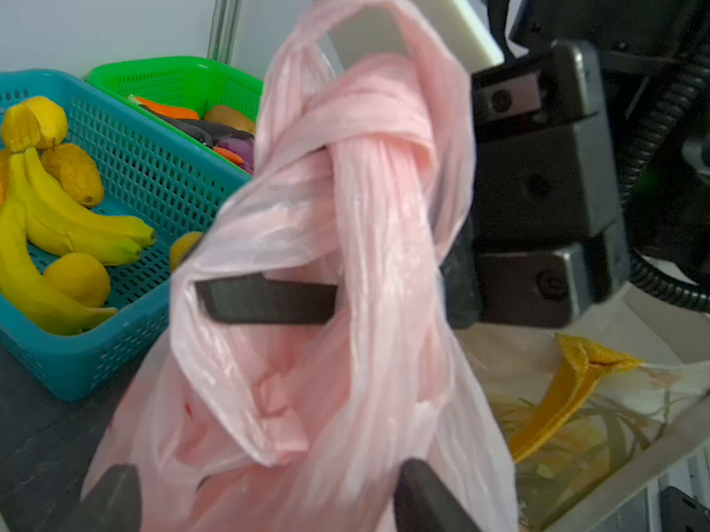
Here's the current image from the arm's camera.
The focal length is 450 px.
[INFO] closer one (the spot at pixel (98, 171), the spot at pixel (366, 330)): the spot at pixel (366, 330)
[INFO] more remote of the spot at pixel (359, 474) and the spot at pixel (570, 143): the spot at pixel (570, 143)
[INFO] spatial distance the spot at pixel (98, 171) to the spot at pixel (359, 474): 48.8 cm
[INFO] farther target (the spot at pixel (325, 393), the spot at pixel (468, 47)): the spot at pixel (468, 47)
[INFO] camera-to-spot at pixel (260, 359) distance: 10.7 cm
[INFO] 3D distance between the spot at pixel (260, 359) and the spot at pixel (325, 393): 1.7 cm
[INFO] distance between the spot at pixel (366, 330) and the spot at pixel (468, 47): 9.4 cm
